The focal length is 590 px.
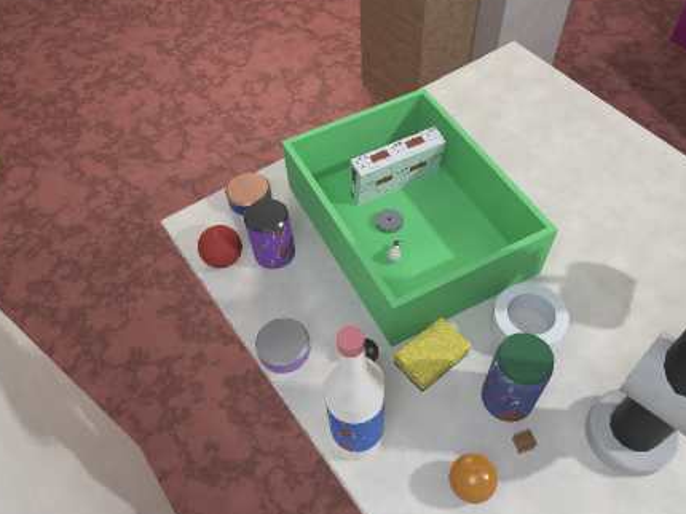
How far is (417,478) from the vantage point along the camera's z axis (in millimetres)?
819

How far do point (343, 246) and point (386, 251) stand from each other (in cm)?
12.1

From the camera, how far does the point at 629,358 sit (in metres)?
0.912

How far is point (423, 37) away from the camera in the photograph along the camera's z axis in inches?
80.11

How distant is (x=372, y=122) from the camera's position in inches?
44.16

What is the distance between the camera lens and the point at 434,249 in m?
1.053

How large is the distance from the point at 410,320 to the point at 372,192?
0.987 ft

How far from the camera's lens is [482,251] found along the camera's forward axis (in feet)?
3.431

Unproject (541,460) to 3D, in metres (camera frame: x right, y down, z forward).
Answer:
(0.285, 0.292, 0.824)

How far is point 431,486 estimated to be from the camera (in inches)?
31.94

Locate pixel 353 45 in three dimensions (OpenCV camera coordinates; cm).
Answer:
(4.9, -96.5, 273.0)

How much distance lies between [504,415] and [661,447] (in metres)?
0.214

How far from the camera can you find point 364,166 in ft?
3.438

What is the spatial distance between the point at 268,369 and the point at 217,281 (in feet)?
0.664

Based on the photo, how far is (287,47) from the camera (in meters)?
2.743

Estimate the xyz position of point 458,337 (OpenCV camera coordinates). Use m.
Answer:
(0.181, 0.126, 0.911)

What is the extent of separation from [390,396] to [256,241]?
13.28 inches
